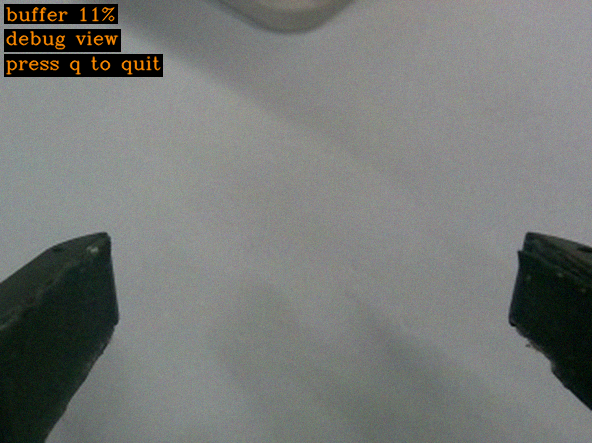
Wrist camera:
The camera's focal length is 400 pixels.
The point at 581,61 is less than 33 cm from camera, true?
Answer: Yes
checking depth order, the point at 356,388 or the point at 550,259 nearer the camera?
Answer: point at 550,259
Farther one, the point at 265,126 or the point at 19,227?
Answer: point at 265,126
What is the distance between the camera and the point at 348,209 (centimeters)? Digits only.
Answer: 15.1
